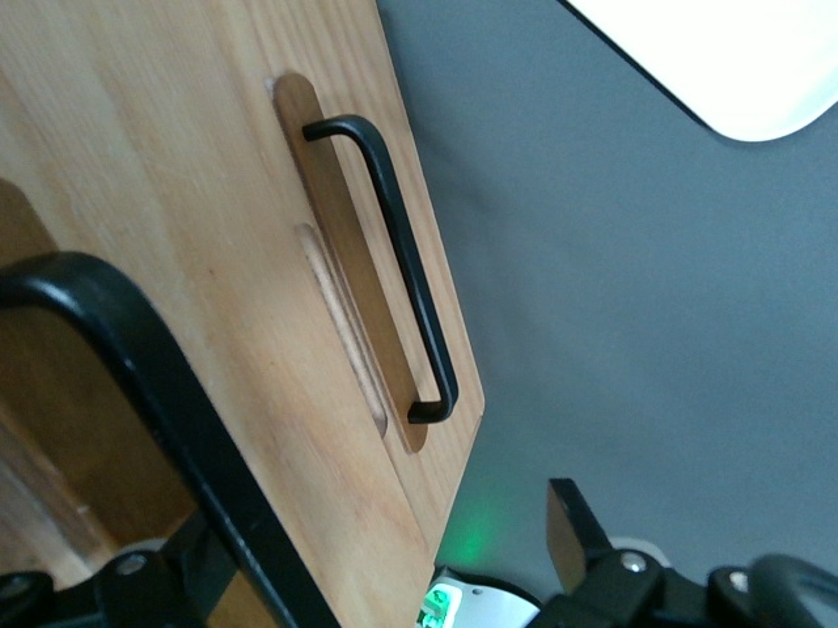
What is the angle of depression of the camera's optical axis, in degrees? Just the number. 53
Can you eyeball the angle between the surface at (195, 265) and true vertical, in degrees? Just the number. 2
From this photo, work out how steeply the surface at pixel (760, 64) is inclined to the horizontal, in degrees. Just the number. 2
